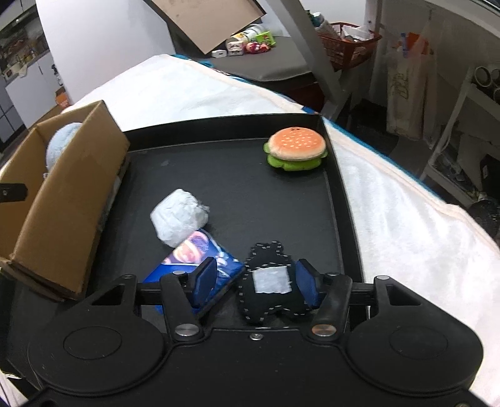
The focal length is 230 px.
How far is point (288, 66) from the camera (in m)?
0.481
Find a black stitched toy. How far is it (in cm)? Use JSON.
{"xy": [269, 282], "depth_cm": 16.2}
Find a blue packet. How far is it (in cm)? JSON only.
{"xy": [191, 257], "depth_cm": 17.0}
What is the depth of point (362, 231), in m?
0.191
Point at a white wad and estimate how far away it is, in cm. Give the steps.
Position in the image: (180, 216)
Edge pixels: (156, 233), (199, 200)
Apparent span = √((199 − 156)² + (233 − 200)²) = 54 px
True span ≈ 4.6 cm
Distance from the camera = focal length × true span / apparent span = 230 × 4.6 / 54 = 19.6 cm
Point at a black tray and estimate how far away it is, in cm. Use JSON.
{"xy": [237, 175], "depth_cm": 24.3}
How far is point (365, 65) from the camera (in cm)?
55.1
